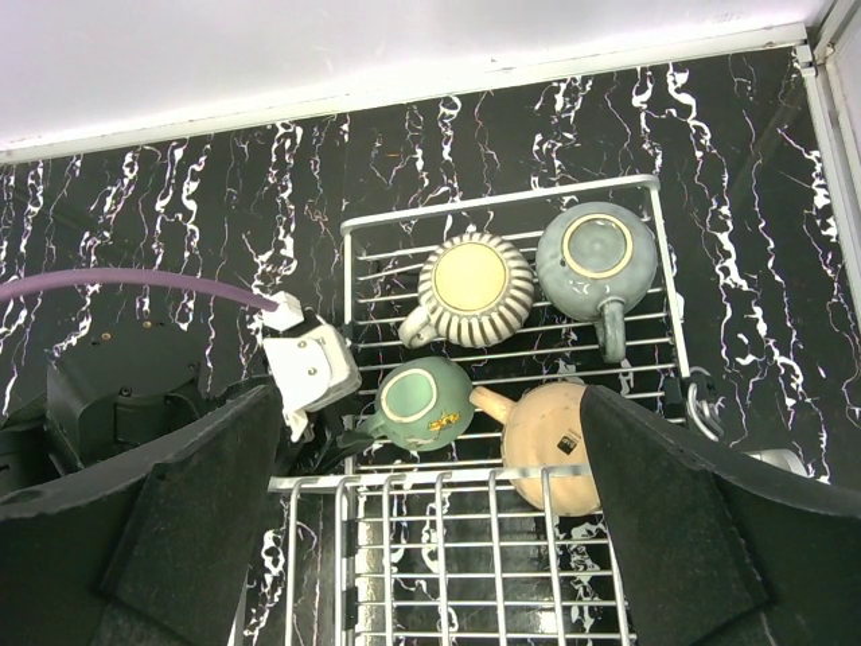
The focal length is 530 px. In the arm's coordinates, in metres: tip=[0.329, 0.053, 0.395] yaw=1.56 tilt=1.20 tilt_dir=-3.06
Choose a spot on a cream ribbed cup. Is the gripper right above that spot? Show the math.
Cream ribbed cup: at (474, 283)
Where the gripper would land: (513, 460)
Gap right in the picture ≈ -0.026 m
Gap up in the picture ≈ 0.142 m
Picture right, in the arm's axes = (cos(yaw), sin(yaw)) = (cos(1.56), sin(1.56)) = (0.011, 1.000)
Picture up, in the arm's axes = (-sin(yaw), cos(yaw)) = (-1.000, 0.011)
Move = gap right × picture right + gap up × picture up = -0.026 × (0.011, 1.000) + 0.142 × (-1.000, 0.011) = (-0.142, -0.024) m
Goal = tip + move = (0.329, 0.053) + (-0.142, -0.024) = (0.187, 0.029) m
Length of the move = √((-0.142)² + (-0.024)²) = 0.144 m
Lined up (within 0.02 m)? 0.144 ≥ 0.02, so no
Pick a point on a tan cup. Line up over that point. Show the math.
Tan cup: at (552, 438)
Where the gripper would land: (513, 460)
Gap right in the picture ≈ 0.029 m
Gap up in the picture ≈ 0.014 m
Picture right, in the arm's axes = (cos(yaw), sin(yaw)) = (cos(1.56), sin(1.56)) = (0.011, 1.000)
Picture up, in the arm's axes = (-sin(yaw), cos(yaw)) = (-1.000, 0.011)
Move = gap right × picture right + gap up × picture up = 0.029 × (0.011, 1.000) + 0.014 × (-1.000, 0.011) = (-0.014, 0.029) m
Goal = tip + move = (0.329, 0.053) + (-0.014, 0.029) = (0.315, 0.082) m
Length of the move = √((-0.014)² + 0.029²) = 0.032 m
Lined up before the move (within 0.02 m)? 0.032 ≥ 0.02, so no
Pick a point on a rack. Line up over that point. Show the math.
Rack: at (538, 567)
Where the gripper would land: (513, 460)
Gap right in the picture ≈ 0.006 m
Gap up in the picture ≈ -0.087 m
Picture right, in the arm's axes = (cos(yaw), sin(yaw)) = (cos(1.56), sin(1.56)) = (0.011, 1.000)
Picture up, in the arm's axes = (-sin(yaw), cos(yaw)) = (-1.000, 0.011)
Move = gap right × picture right + gap up × picture up = 0.006 × (0.011, 1.000) + (-0.087) × (-1.000, 0.011) = (0.087, 0.005) m
Goal = tip + move = (0.329, 0.053) + (0.087, 0.005) = (0.416, 0.058) m
Length of the move = √(0.087² + 0.005²) = 0.087 m
Lined up before the move (within 0.02 m)? 0.087 ≥ 0.02, so no
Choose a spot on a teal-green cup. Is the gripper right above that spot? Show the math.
Teal-green cup: at (421, 403)
Where the gripper would land: (513, 460)
Gap right in the picture ≈ -0.074 m
Gap up in the picture ≈ 0.048 m
Picture right, in the arm's axes = (cos(yaw), sin(yaw)) = (cos(1.56), sin(1.56)) = (0.011, 1.000)
Picture up, in the arm's axes = (-sin(yaw), cos(yaw)) = (-1.000, 0.011)
Move = gap right × picture right + gap up × picture up = -0.074 × (0.011, 1.000) + 0.048 × (-1.000, 0.011) = (-0.049, -0.073) m
Goal = tip + move = (0.329, 0.053) + (-0.049, -0.073) = (0.280, -0.020) m
Length of the move = √((-0.049)² + (-0.073)²) = 0.088 m
Lined up (within 0.02 m)? 0.088 ≥ 0.02, so no
